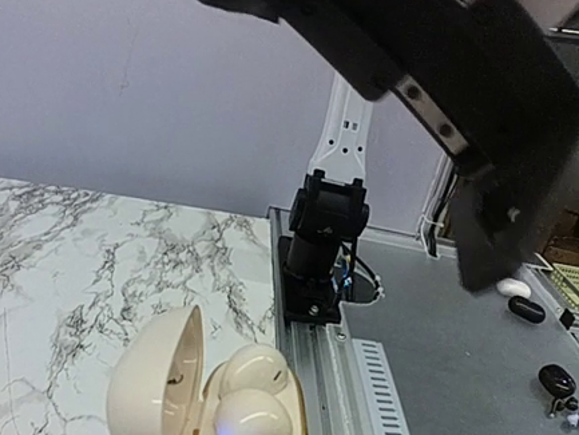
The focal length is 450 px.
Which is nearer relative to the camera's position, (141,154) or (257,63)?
(257,63)

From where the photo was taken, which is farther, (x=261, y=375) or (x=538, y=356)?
(x=538, y=356)

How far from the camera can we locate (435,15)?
144mm

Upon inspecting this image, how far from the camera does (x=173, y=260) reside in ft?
1.85

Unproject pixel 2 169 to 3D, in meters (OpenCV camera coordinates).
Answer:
(-0.532, -0.099, 0.722)

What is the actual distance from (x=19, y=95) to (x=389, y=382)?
731mm

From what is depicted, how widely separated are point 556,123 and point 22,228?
617mm

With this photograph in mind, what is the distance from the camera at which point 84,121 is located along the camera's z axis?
0.70m

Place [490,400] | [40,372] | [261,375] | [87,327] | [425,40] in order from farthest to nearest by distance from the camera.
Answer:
[490,400] > [87,327] > [40,372] > [425,40] > [261,375]

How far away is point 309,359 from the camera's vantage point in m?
0.46

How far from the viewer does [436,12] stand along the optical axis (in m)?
0.14

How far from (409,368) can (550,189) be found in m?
0.42

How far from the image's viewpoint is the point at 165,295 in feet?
1.62

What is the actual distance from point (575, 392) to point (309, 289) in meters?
0.39

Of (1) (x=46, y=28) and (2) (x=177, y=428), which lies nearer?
(2) (x=177, y=428)

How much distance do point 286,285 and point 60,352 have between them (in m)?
0.28

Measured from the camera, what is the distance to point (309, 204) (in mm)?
514

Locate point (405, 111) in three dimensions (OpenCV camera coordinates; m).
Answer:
(0.197, -0.178, 0.733)

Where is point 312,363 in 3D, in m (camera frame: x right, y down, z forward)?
(0.025, 0.150, 0.451)

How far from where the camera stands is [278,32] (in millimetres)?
671

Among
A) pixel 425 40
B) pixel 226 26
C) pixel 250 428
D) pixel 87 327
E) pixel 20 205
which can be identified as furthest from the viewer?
pixel 226 26

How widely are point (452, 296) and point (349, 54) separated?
57.5 cm

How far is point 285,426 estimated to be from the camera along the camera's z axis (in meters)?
0.08
